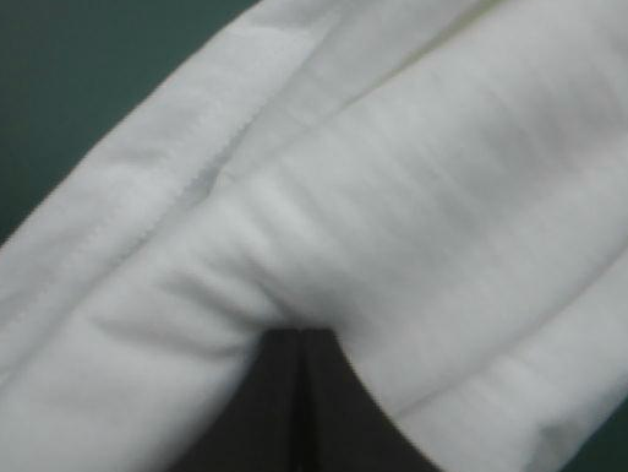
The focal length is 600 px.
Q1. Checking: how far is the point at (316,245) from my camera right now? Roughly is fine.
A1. About 4 in.

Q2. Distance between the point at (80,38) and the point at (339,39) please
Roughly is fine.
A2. About 2 in.

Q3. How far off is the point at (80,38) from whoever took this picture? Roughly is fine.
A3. About 4 in.

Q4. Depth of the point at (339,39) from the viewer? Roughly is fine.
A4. About 5 in.

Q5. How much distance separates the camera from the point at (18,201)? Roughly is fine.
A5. About 4 in.

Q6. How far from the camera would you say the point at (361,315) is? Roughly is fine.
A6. About 5 in.

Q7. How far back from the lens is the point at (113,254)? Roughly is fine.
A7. About 4 in.

